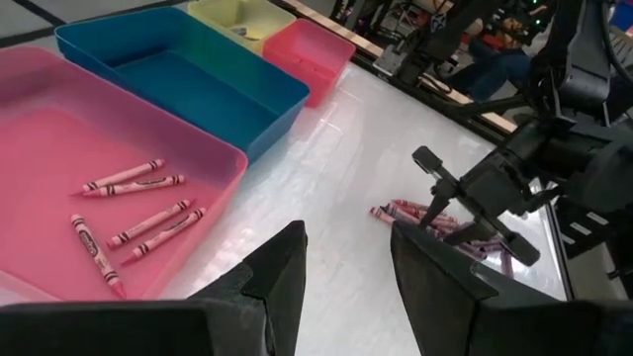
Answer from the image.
| the point at (33,278) z-depth | 24.3 centimeters |
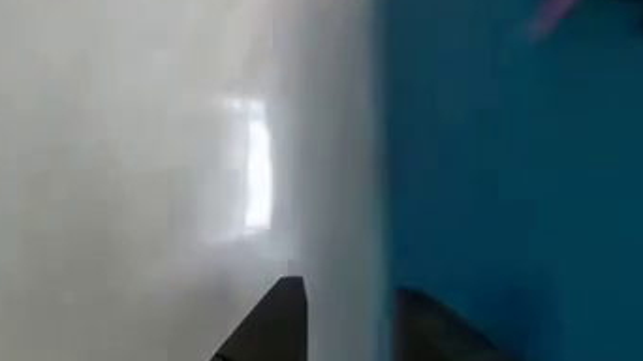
| the point at (422,346) z-depth | 8.4 centimeters |
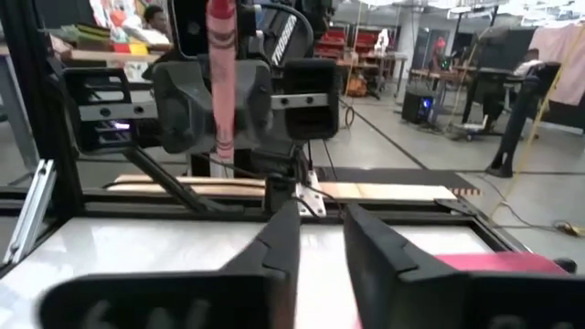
| the point at (403,106) z-depth | 474.4 centimeters |
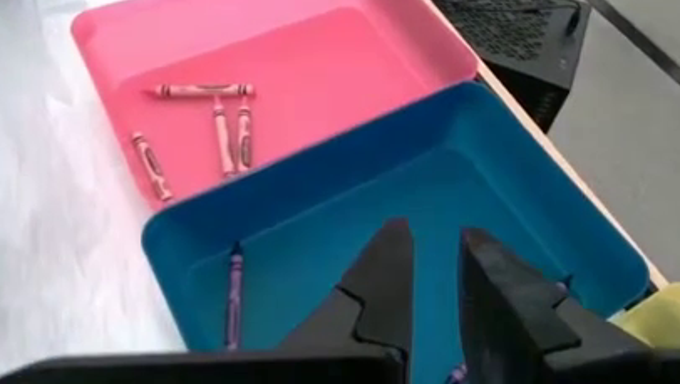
| the point at (335,136) z-depth | 36.7 centimeters |
